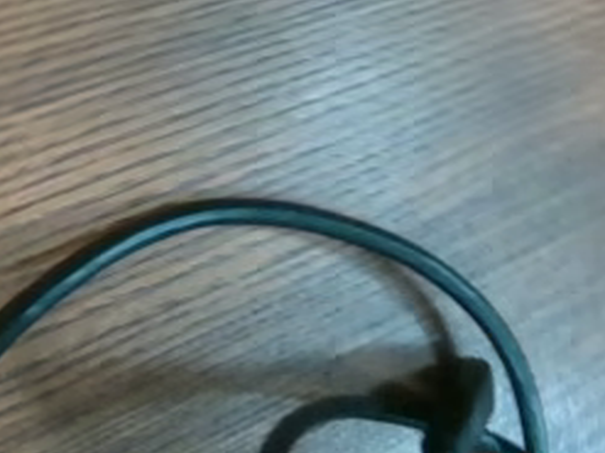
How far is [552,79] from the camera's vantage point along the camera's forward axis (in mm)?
213

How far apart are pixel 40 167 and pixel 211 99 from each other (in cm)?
3.8

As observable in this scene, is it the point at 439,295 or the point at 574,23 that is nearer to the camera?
the point at 439,295

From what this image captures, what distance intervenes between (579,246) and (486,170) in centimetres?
4.1

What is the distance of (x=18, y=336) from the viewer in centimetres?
14.2

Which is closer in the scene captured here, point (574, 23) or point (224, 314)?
point (224, 314)

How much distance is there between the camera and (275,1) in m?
0.17

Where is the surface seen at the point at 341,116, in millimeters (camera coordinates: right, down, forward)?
(8, -24, 178)

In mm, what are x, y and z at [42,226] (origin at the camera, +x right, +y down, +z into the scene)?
(-48, 0, 144)

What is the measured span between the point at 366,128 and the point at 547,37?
63mm

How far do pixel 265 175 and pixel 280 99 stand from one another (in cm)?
1.6

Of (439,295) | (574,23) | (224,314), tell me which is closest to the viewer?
(224,314)

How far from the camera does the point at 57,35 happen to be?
0.14 m

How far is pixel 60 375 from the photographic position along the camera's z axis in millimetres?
146

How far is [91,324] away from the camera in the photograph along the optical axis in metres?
0.15

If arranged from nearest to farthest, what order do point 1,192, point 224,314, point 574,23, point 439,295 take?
1. point 1,192
2. point 224,314
3. point 439,295
4. point 574,23

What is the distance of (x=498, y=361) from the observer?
208 mm

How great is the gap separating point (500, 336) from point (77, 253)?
0.11 metres

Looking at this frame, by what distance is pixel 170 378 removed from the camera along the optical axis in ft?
0.52

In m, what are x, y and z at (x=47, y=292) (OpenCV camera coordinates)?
(-0.047, 0.012, 0.143)

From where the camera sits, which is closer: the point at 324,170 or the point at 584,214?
the point at 324,170

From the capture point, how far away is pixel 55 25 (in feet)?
0.47

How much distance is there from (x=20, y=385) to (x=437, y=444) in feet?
0.34
